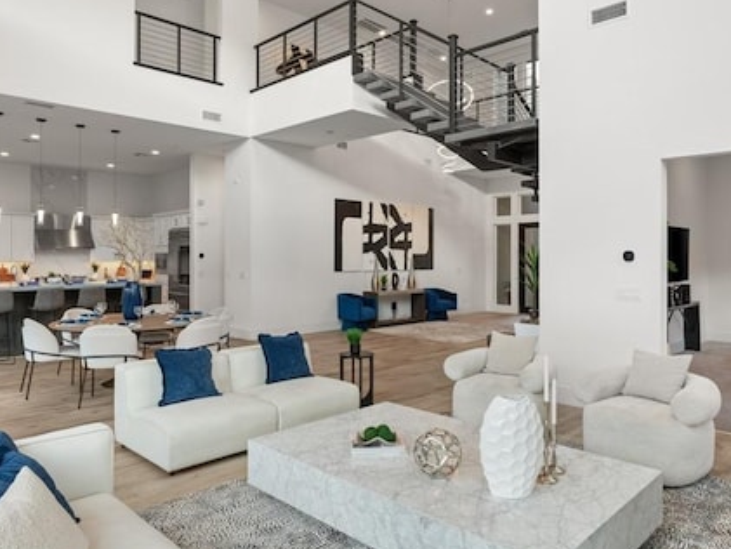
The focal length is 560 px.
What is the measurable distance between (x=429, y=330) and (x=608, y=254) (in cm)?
542

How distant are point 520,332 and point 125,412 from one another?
4364 millimetres

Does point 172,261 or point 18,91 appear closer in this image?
point 18,91

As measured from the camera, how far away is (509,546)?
2.12m

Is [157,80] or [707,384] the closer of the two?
[707,384]

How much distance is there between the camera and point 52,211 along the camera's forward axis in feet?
38.8

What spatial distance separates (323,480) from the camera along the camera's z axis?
2.84 metres

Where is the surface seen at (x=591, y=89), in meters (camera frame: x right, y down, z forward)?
(2.14, -1.75, 5.19)

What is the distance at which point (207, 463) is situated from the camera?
385 cm

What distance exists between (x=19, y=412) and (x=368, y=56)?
24.2ft

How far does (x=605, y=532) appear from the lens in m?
2.30

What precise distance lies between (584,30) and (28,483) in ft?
18.1

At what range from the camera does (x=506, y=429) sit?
244 centimetres

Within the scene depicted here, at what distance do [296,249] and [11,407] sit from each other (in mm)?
5260

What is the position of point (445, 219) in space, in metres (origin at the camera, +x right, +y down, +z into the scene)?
(1.87, -1.29, 13.03)

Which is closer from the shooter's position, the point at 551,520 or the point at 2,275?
the point at 551,520

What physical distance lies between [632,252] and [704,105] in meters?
1.35

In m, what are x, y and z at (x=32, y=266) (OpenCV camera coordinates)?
(-6.91, -0.18, 11.77)

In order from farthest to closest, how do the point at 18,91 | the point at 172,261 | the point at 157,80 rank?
the point at 172,261, the point at 157,80, the point at 18,91

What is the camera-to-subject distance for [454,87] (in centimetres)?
709

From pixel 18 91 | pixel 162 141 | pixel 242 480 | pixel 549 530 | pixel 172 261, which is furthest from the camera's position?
pixel 172 261

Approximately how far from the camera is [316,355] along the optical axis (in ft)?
25.8

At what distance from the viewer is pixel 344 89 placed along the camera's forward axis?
7.36 metres
